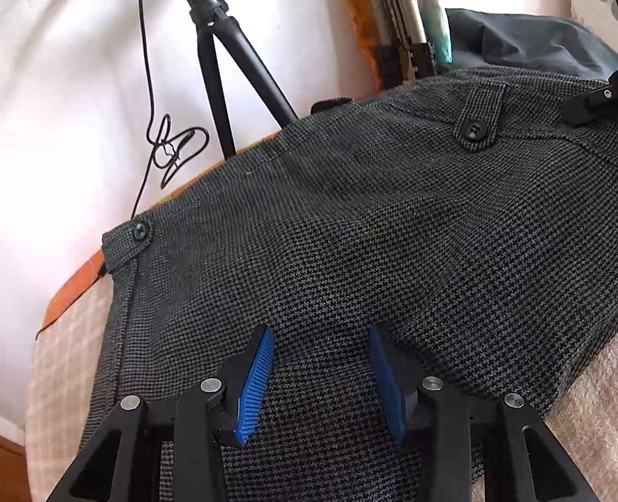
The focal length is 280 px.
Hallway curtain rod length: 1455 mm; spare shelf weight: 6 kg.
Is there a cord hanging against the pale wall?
Yes, a dark cord hangs against the wall.
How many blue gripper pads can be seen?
Two
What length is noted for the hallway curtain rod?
The hallway curtain rod is noted as 1455 mm long.
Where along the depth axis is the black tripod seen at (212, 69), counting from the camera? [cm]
18.5
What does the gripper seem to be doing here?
Handling or folding a garment
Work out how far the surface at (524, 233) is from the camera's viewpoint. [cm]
8.9
